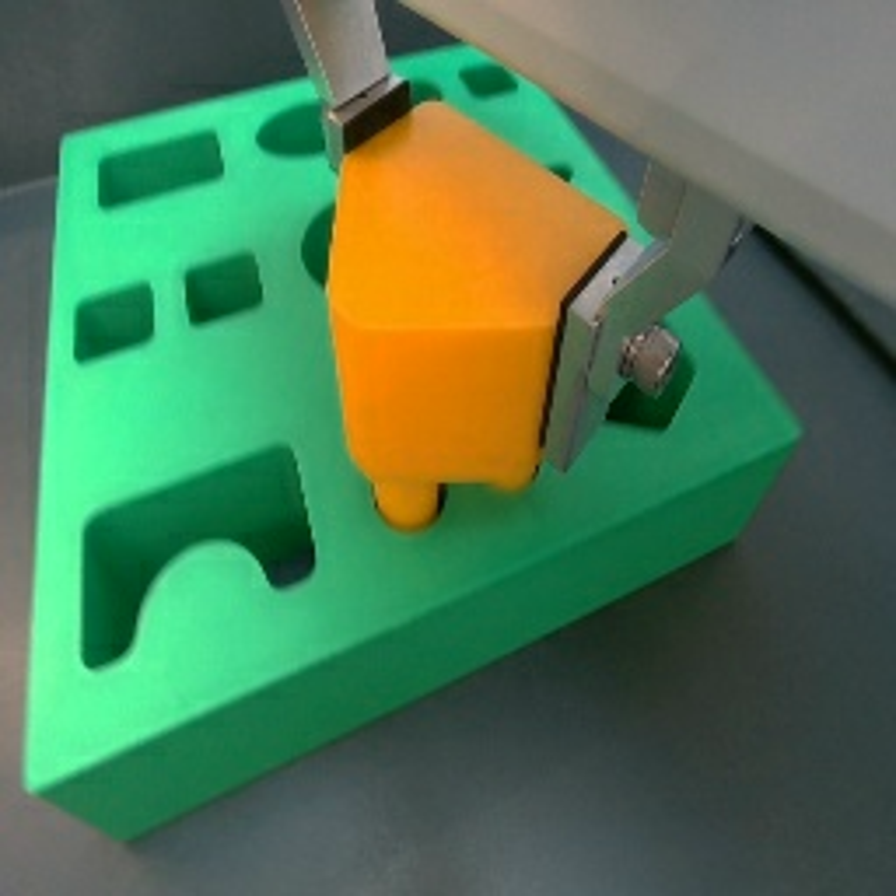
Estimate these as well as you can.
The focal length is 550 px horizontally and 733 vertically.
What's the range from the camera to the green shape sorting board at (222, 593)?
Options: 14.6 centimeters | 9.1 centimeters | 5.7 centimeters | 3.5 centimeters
14.6 centimeters
